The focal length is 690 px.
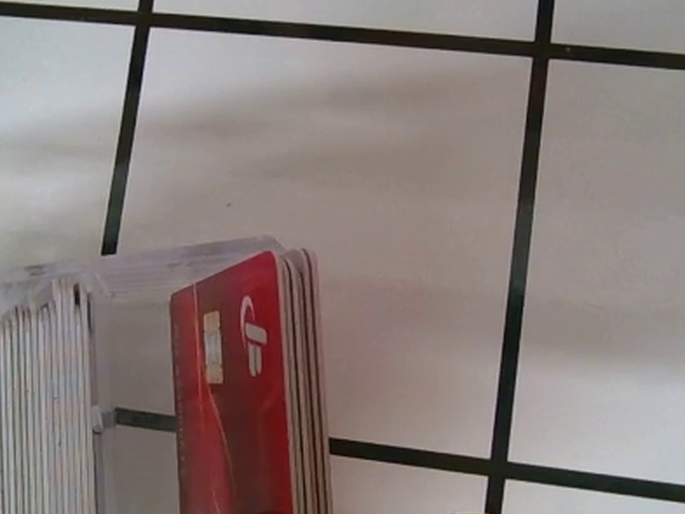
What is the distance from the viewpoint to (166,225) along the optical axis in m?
0.170

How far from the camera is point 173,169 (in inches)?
6.78

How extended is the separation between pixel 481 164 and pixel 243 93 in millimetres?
61

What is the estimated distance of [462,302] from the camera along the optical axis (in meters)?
0.162

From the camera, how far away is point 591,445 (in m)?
0.156

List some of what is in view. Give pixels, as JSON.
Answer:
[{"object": "credit cards", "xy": [272, 450]}]

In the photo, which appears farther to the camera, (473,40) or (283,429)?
(473,40)

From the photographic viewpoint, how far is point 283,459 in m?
0.086

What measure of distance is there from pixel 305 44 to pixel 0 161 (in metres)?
0.083

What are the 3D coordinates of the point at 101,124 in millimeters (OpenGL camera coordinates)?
(-61, 33, -175)

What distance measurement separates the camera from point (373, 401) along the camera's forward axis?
0.161 meters

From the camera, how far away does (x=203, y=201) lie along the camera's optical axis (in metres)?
0.171

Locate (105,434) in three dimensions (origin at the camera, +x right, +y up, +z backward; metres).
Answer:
(-0.057, -0.043, -0.161)

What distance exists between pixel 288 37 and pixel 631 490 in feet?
0.443

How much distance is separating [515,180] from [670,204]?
0.036 metres

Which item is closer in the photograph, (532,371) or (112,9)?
(532,371)

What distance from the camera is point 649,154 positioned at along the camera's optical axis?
16.4cm
